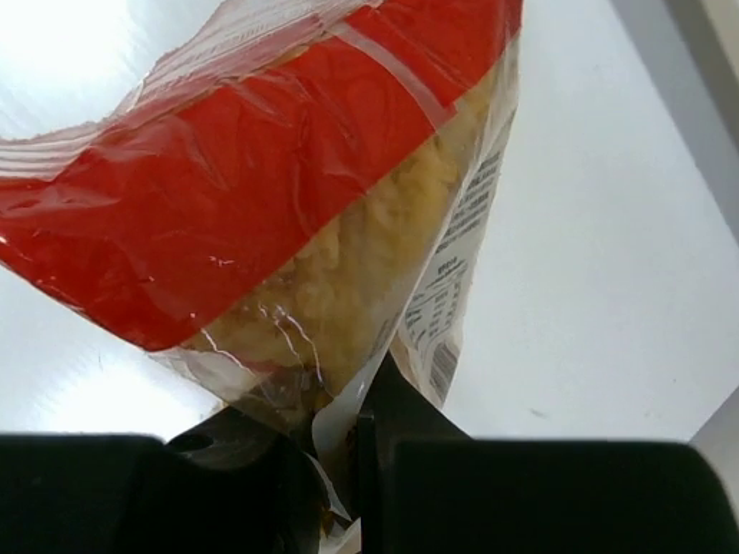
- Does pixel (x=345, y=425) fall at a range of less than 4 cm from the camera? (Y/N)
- N
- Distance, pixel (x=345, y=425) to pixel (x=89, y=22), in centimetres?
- 20.2 cm
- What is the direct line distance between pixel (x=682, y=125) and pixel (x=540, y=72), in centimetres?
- 9.9 cm
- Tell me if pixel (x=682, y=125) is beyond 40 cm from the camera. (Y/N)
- N
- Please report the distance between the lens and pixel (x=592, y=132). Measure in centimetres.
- 29.5 cm
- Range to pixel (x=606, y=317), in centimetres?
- 32.6 cm
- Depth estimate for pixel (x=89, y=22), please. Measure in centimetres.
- 21.1 cm
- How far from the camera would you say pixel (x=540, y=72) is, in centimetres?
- 27.7 cm
